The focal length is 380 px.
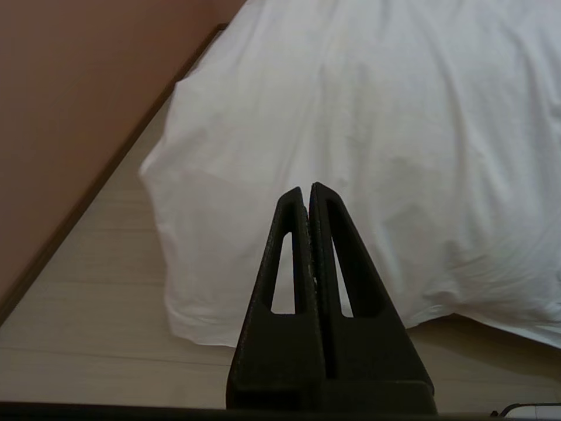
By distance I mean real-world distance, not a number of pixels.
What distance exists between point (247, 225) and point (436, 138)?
25.8 centimetres

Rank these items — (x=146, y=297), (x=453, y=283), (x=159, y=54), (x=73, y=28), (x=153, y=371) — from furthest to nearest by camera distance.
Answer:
(x=159, y=54) > (x=73, y=28) > (x=146, y=297) > (x=153, y=371) > (x=453, y=283)

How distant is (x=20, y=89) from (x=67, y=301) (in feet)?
1.852

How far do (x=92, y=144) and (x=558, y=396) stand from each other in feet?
4.561

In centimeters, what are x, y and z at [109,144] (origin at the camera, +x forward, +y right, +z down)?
(136.6, -62.2, -24.2)

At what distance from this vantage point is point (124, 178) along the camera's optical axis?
4.368ft

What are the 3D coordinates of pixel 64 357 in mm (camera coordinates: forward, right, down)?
(817, -476, 324)

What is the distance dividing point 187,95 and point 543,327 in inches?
23.70

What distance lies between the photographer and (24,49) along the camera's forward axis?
3.249ft

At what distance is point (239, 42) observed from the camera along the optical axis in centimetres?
49.9

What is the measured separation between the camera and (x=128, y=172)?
135.5cm

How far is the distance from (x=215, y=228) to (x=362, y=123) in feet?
0.782

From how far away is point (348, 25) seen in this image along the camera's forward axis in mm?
477

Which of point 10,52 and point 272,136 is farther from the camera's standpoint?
point 10,52

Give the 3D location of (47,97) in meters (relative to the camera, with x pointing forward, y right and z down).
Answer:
(1.066, -0.666, -0.323)

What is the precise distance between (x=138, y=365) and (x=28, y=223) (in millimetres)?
519

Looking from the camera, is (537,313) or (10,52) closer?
(537,313)

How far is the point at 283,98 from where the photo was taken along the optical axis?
47.5cm

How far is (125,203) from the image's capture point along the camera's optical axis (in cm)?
121.8

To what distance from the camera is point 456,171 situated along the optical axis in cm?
44.6

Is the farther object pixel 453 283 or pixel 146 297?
pixel 146 297

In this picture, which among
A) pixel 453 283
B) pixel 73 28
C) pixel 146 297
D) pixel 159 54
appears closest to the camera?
pixel 453 283

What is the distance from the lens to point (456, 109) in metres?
0.437
